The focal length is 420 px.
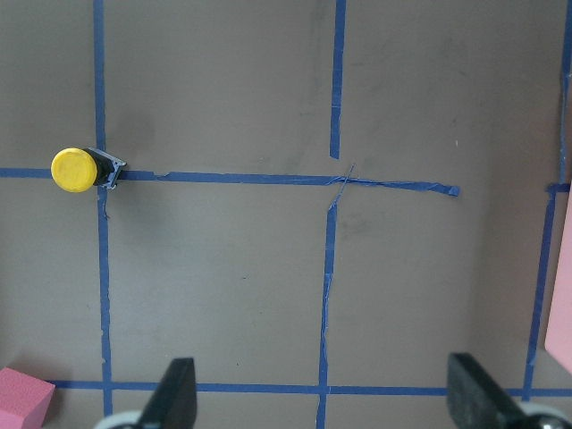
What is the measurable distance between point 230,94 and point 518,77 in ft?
0.979

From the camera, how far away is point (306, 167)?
1.432 ft

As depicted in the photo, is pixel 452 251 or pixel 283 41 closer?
pixel 283 41

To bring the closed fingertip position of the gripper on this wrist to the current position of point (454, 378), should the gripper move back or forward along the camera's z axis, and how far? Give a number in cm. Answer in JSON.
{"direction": "back", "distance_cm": 2.1}

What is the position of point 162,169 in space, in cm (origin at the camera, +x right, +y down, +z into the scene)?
(-13.1, -4.9, 43.4)

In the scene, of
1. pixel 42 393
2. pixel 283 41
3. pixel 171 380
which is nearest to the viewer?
pixel 171 380

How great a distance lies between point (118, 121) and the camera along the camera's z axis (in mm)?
427

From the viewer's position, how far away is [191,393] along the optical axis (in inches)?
5.53

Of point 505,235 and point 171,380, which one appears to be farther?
point 505,235

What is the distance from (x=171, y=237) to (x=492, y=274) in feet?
1.154

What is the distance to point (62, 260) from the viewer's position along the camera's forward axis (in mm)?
446

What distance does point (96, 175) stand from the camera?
0.371 m

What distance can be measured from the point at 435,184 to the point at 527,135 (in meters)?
0.109

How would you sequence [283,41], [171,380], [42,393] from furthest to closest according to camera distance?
1. [42,393]
2. [283,41]
3. [171,380]

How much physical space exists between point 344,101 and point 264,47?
0.321 feet

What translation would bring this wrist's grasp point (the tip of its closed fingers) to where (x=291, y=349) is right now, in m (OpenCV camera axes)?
(-0.007, 0.092, 0.303)

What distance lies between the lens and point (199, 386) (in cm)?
46.7

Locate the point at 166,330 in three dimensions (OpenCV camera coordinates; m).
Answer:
(-0.133, 0.126, 0.458)

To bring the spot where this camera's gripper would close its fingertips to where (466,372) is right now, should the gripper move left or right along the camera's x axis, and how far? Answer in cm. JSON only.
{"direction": "right", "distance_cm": 4.4}

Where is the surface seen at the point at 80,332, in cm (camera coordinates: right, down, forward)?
(-22.7, 12.8, 45.7)

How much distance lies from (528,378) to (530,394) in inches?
0.80

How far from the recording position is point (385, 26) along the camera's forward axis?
1.372 feet

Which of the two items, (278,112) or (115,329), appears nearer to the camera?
(278,112)

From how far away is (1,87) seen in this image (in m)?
0.421

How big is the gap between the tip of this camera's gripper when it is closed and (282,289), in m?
0.295

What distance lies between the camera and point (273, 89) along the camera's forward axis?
425 mm

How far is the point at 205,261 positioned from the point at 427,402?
300mm
